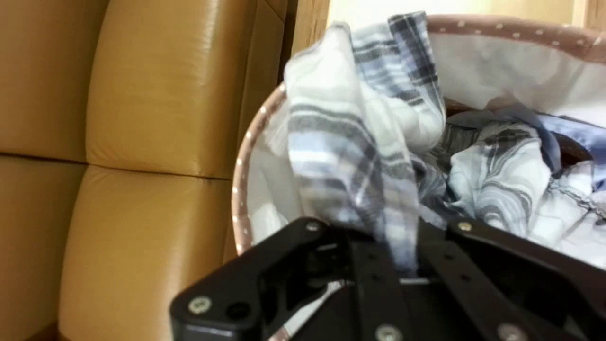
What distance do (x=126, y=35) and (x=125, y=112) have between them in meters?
0.25

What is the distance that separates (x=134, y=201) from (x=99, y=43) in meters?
0.56

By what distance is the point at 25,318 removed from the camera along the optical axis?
0.99 metres

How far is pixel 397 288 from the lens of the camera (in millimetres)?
85

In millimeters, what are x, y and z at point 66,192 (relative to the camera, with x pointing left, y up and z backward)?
(728, -66, -1061)

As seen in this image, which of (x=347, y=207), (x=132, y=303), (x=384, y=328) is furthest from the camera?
(x=132, y=303)

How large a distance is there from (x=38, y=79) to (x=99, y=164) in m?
0.28

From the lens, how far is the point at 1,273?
3.054 feet

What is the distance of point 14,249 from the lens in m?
0.95

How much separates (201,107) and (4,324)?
0.80 meters

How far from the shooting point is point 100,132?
3.543 ft

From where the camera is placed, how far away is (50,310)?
1043mm

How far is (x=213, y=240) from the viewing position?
952 millimetres

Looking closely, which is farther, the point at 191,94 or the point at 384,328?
the point at 191,94

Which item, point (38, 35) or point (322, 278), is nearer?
point (322, 278)

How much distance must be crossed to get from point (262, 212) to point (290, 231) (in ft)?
0.62

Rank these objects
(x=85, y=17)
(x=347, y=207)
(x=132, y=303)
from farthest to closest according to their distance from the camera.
1. (x=85, y=17)
2. (x=132, y=303)
3. (x=347, y=207)

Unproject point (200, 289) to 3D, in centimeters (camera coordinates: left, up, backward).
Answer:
(2.7, -3.1, -9.1)

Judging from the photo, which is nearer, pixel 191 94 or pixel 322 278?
pixel 322 278

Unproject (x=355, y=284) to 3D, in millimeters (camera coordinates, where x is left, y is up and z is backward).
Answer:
(-12, -28, -87)

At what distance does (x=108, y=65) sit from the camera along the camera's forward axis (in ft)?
3.60

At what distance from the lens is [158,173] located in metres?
0.98

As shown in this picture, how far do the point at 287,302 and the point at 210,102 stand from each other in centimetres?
89.8
